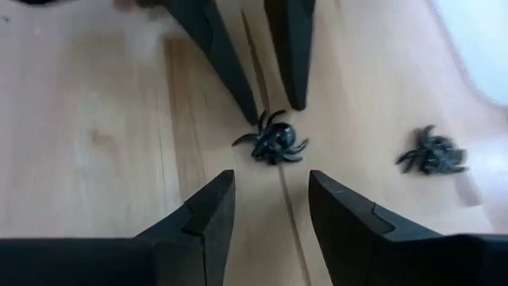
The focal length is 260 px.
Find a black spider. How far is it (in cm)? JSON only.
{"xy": [274, 140], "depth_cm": 11.7}
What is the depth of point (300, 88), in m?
0.111
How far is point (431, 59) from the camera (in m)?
0.138
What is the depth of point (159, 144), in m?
0.116
